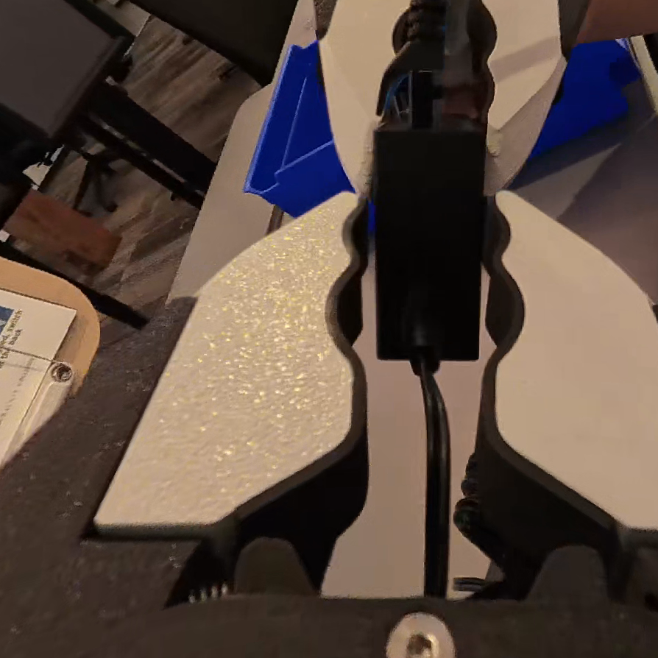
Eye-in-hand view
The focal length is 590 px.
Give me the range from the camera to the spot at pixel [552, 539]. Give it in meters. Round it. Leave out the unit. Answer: 0.07
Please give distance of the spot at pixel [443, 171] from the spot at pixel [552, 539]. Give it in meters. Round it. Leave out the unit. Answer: 0.08
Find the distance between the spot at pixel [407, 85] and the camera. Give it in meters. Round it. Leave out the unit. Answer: 0.13
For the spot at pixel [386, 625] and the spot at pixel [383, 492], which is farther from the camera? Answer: spot at pixel [383, 492]
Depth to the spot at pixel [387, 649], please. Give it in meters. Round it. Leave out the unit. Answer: 0.05
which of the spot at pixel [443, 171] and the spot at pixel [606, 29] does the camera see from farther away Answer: spot at pixel [606, 29]
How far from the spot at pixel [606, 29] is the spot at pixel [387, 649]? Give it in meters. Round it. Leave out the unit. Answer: 0.33
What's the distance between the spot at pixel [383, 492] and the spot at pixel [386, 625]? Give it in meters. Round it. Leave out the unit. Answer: 0.33
